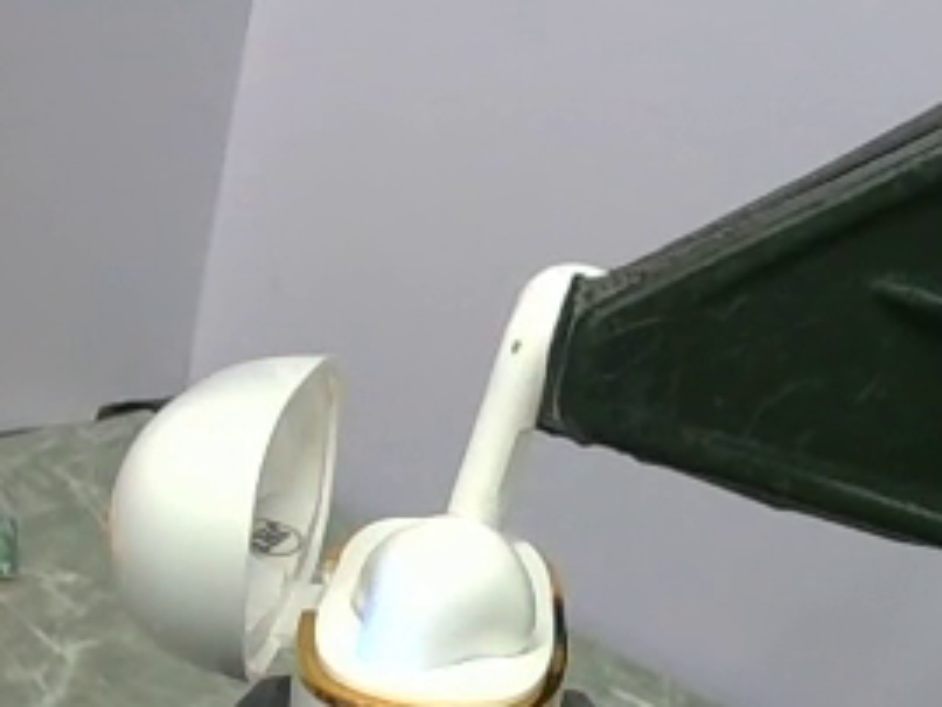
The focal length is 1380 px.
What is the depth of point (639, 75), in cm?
75.2
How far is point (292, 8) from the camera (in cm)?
85.9
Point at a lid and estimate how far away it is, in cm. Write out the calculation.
Pixel: (222, 495)
Edge pixels: (196, 660), (241, 366)
Size in the image = √((241 − 196)² + (660 − 366)²) = 297 px
Physical size ≈ 2.9 cm
Depth = focal length × physical size ÷ size in the image = 1380 × 2.9 ÷ 297 = 13.5 cm
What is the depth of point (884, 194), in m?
0.138
